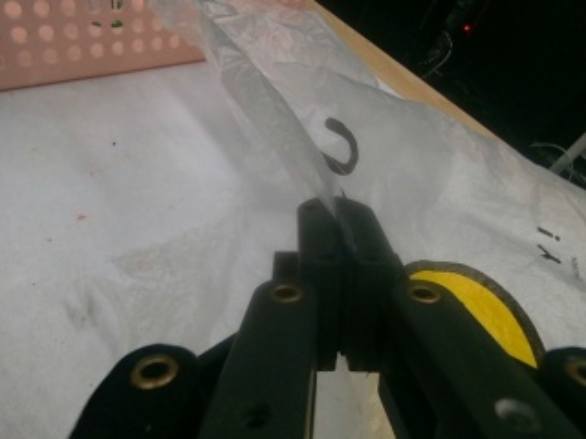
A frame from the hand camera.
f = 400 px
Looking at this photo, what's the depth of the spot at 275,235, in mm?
Approximately 239 mm
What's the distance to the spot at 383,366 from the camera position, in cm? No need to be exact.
Approximately 8 cm
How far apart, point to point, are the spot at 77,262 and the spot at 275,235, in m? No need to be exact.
Approximately 0.11 m
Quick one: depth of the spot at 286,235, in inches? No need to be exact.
Approximately 10 in
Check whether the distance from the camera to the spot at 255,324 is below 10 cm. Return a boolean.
True
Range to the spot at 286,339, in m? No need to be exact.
Approximately 0.06 m
